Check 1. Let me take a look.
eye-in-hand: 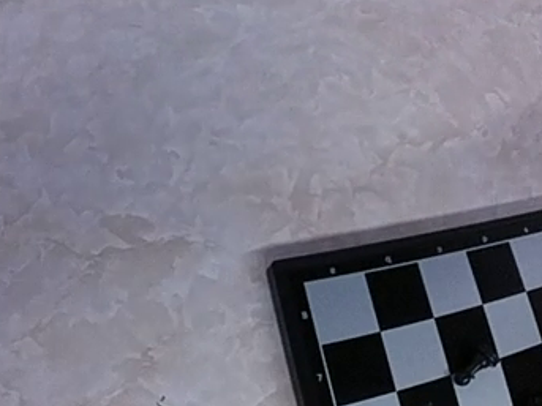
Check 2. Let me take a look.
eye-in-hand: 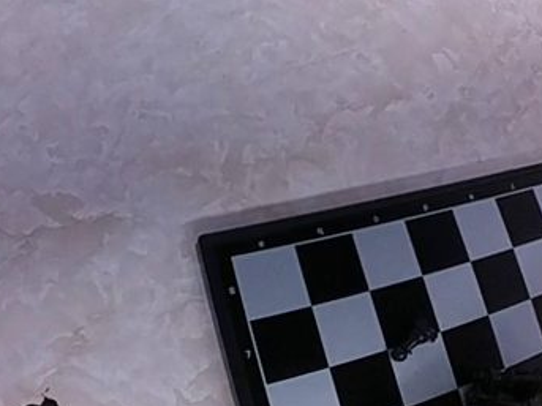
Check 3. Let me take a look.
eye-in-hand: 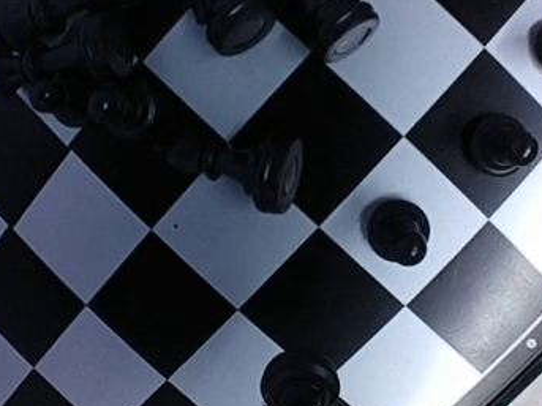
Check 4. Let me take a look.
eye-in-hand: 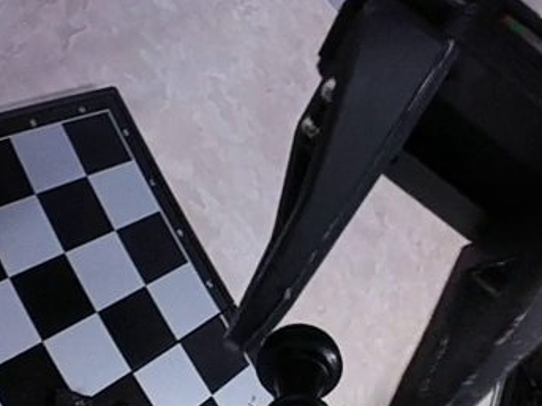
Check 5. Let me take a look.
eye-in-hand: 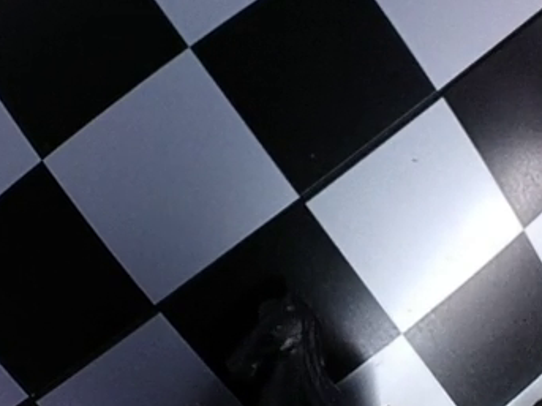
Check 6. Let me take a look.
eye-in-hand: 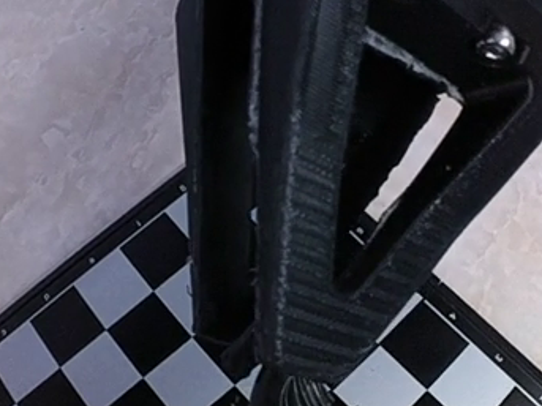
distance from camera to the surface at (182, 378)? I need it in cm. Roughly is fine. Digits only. 26
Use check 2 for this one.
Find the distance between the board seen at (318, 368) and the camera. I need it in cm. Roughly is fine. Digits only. 26
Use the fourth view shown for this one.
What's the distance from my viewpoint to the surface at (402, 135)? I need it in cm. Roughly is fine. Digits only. 11
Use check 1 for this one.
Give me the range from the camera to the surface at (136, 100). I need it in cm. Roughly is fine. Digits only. 32
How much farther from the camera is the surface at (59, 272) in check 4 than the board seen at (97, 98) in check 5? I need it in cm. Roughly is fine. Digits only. 16
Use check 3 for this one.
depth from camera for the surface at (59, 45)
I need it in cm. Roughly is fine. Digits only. 13
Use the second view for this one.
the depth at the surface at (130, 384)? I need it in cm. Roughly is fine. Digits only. 26
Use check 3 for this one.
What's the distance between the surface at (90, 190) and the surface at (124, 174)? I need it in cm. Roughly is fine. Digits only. 1
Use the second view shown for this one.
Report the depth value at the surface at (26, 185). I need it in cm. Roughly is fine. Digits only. 28
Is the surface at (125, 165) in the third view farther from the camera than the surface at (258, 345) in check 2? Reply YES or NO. NO.
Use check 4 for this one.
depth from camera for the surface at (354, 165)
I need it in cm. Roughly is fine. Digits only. 10
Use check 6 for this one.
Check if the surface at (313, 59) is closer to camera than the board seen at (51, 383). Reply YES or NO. YES.
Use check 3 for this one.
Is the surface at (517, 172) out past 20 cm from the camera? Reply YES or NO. NO.
